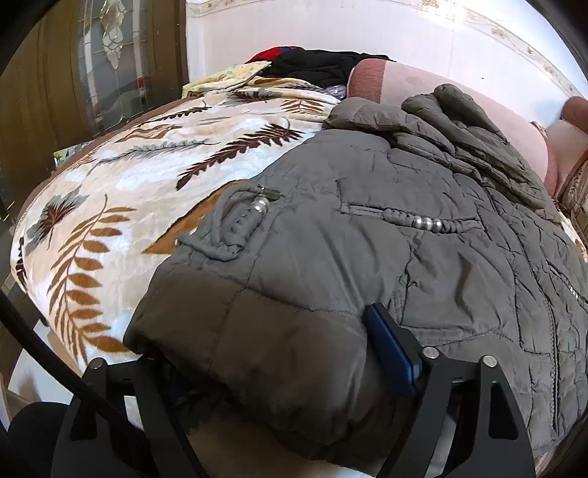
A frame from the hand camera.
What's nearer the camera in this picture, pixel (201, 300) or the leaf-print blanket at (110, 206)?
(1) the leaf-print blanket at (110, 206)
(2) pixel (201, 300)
2
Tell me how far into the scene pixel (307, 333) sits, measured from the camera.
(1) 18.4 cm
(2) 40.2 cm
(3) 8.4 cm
3
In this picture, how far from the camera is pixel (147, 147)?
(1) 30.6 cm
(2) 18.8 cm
1
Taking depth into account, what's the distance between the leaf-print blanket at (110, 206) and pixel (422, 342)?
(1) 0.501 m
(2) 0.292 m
2
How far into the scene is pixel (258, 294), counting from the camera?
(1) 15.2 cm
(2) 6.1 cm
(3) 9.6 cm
3
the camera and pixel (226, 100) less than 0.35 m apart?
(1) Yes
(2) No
2
